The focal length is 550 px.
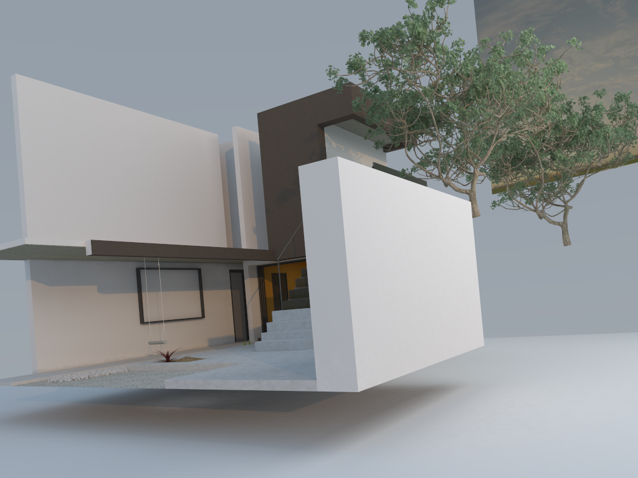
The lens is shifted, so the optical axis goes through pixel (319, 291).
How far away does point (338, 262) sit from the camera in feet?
18.1

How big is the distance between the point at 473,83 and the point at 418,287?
545 centimetres

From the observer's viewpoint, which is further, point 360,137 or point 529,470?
point 360,137

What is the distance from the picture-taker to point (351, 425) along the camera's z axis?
6856 mm

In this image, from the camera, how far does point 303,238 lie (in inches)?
521

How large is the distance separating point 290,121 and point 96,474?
9904 mm

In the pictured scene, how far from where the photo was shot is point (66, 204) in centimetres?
1130

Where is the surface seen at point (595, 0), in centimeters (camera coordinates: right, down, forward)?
(997, -1050, 1986)

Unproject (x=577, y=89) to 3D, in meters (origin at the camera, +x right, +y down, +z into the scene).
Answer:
(9.61, -7.49, 20.48)

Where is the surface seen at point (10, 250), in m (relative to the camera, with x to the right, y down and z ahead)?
(-5.15, -0.67, 9.17)

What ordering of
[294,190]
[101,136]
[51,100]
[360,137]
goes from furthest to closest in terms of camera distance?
[360,137] → [294,190] → [101,136] → [51,100]

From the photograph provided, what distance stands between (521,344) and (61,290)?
11.3 metres

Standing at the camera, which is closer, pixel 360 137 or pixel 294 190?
pixel 294 190

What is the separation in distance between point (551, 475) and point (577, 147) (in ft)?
41.7

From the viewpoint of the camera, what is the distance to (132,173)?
41.8 ft

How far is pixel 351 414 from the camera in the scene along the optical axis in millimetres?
7502

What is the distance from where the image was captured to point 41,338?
34.8 ft

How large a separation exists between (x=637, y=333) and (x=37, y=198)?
49.8ft

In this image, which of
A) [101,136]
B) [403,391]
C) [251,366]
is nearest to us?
[251,366]

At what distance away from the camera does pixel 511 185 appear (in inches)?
882

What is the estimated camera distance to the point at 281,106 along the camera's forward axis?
13479mm

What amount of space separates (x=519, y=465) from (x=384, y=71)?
25.4 feet
